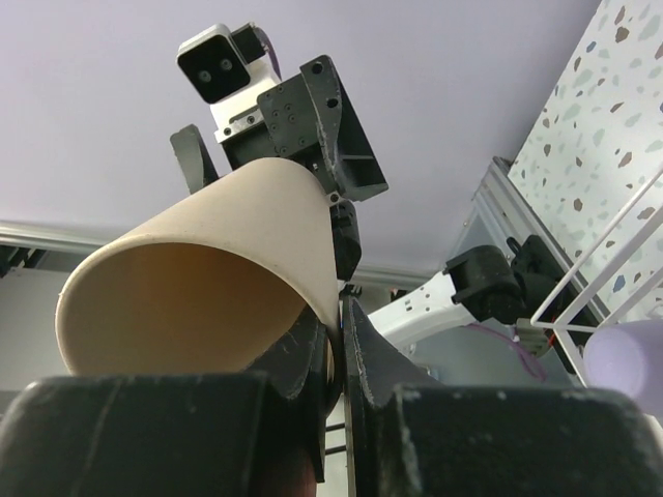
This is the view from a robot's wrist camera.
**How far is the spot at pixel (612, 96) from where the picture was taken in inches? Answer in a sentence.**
The camera's distance to the spot at pixel (612, 96) comes out to 19.5in.

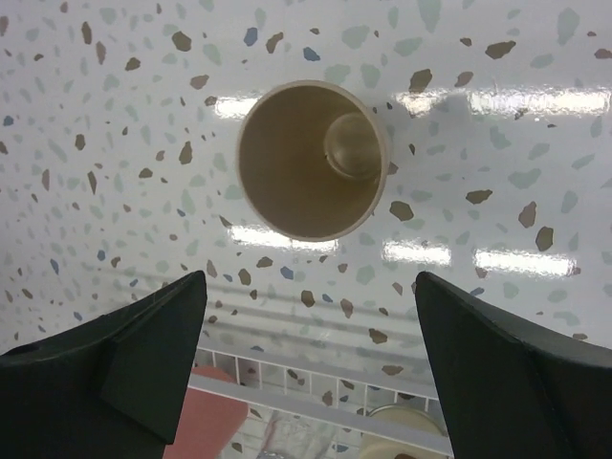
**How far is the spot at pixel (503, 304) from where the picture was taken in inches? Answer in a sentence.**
The camera's distance to the spot at pixel (503, 304) comes out to 12.6in.

